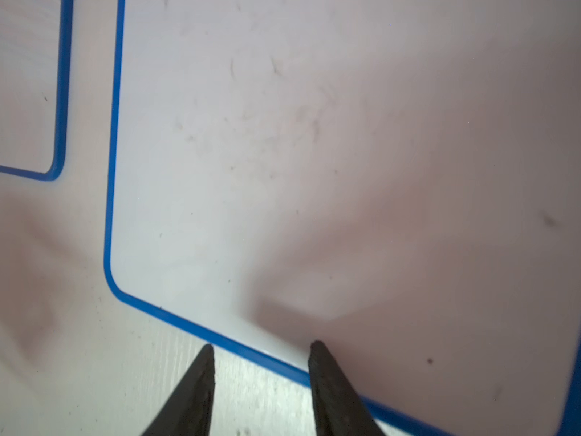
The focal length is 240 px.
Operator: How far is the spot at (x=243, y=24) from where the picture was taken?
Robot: The depth is 0.110 m.
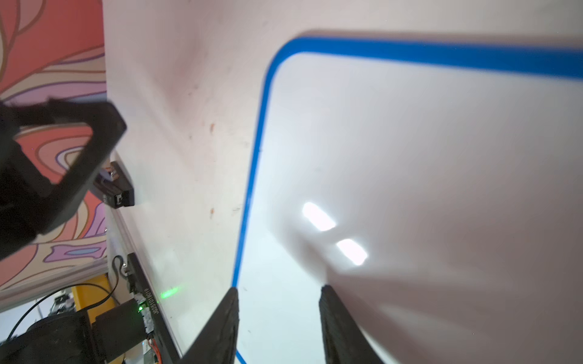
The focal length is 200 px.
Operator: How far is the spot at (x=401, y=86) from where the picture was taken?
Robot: The depth is 0.069 m.
